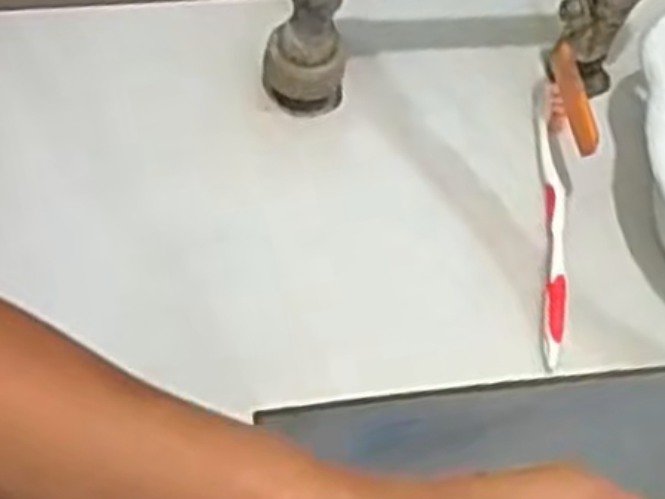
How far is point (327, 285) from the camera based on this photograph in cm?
59.0

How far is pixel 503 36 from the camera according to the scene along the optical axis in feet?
2.24

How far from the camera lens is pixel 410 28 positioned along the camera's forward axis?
0.68 m

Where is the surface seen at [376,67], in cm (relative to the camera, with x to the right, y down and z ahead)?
(2.6, -11.1, 65.6)

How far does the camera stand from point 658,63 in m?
0.59

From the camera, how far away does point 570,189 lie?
62.1 centimetres

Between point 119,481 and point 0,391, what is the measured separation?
0.166 feet

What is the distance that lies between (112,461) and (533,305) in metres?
0.29

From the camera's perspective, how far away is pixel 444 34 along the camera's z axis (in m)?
0.68

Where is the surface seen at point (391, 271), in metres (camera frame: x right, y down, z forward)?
(0.031, 0.011, 0.594)

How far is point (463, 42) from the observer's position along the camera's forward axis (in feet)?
2.23

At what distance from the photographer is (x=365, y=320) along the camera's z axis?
581 mm

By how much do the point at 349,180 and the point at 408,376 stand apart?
122 millimetres

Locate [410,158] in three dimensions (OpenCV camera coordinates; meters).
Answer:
(0.044, -0.053, 0.626)

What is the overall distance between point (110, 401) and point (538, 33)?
42.4 cm

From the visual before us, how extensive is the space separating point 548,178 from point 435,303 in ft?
0.34

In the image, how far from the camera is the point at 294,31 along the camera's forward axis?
1.908ft

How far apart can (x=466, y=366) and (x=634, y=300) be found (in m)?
0.10
